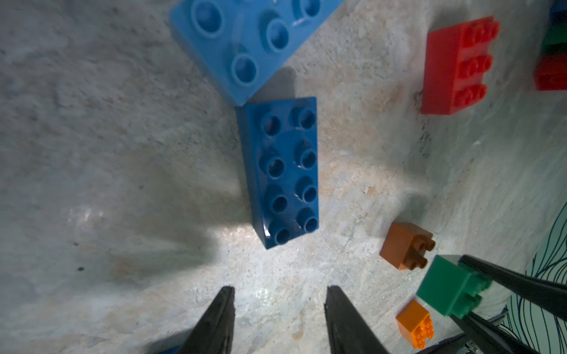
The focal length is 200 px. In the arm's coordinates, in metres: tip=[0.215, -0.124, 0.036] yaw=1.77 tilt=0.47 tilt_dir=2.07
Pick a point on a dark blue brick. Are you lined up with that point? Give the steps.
Dark blue brick: at (282, 171)
Going straight down, the gripper lands at: (258, 254)
Gap right in the picture ~ 0.005 m
Gap up in the picture ~ 0.055 m
Picture right, in the arm's axes = (cos(yaw), sin(yaw)) = (cos(1.77), sin(1.77)) = (-0.198, 0.980)
Picture up, in the arm's axes = (-sin(yaw), cos(yaw)) = (-0.980, -0.198)
Move = gap right * picture right + gap up * picture up = 0.005 * (-0.198, 0.980) + 0.055 * (-0.980, -0.198) = (-0.055, -0.006) m
Goal = tip + move = (0.215, -0.124) + (-0.055, -0.006) = (0.160, -0.130) m
Length of the move = sqrt((-0.055)**2 + (-0.006)**2) = 0.055 m
Lined up (within 0.02 m)? 0.055 >= 0.02, so no
